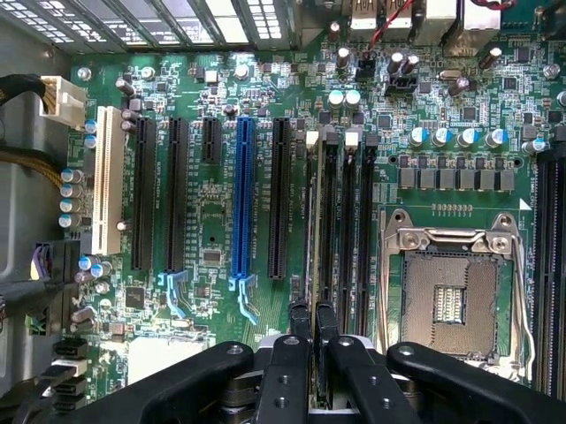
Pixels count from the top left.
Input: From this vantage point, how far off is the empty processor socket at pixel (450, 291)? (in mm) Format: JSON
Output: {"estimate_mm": 189}
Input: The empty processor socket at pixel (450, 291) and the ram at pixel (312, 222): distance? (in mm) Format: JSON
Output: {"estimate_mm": 85}
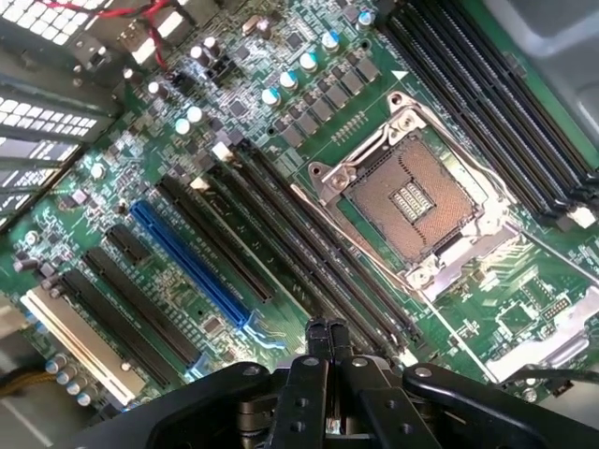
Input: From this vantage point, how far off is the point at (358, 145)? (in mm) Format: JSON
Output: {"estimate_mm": 197}
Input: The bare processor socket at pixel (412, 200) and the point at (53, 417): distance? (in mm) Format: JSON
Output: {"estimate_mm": 242}
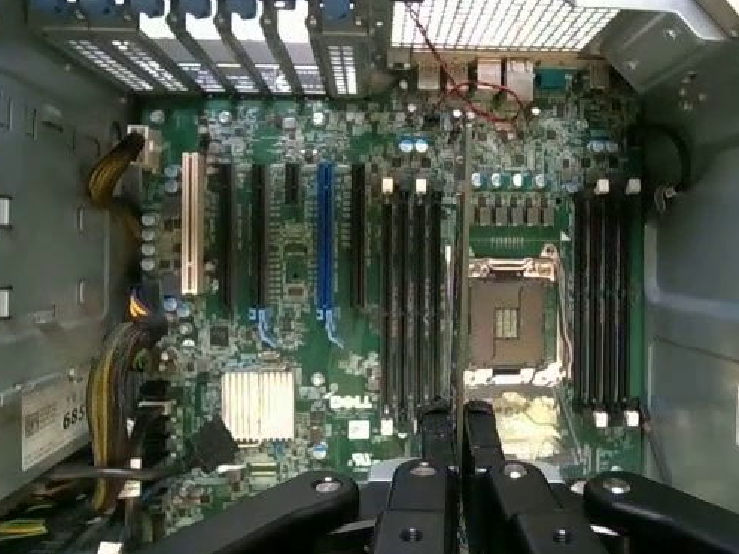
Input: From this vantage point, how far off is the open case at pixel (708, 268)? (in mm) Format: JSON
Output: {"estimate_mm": 303}
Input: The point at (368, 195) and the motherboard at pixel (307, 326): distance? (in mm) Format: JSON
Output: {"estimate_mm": 92}
